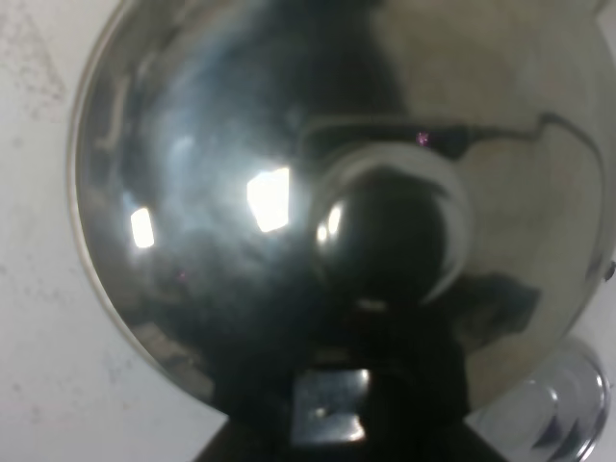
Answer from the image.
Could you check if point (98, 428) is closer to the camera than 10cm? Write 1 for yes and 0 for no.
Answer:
0
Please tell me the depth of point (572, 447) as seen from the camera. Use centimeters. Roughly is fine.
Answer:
roughly 30cm
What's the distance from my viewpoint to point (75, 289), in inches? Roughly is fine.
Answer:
roughly 8in
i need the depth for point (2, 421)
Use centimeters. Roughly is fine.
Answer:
roughly 22cm
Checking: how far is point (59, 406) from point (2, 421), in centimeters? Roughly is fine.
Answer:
roughly 2cm
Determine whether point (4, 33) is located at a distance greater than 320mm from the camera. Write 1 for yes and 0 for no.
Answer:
0
